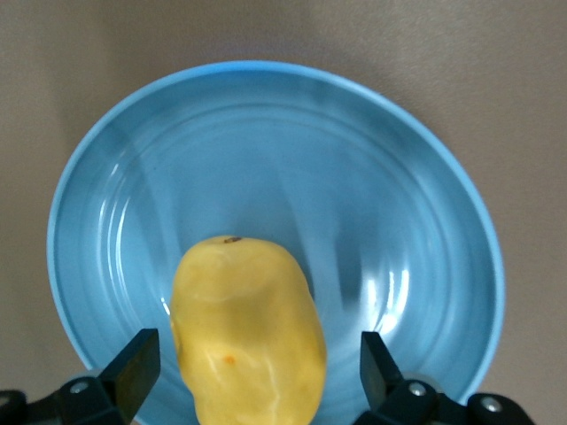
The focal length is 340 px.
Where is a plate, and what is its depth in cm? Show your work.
Location: (398, 221)
Opposite edges: (47, 243), (498, 243)
Apparent span = 498 - 47 = 451 px
True span ~ 18.6 cm
Depth = focal length * true span / apparent span = 340 * 18.6 / 451 = 14.0 cm
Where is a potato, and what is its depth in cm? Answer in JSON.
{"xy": [248, 333], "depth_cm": 11.7}
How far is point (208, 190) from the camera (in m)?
0.153
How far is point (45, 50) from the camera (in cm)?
15.1
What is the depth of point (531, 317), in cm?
15.7
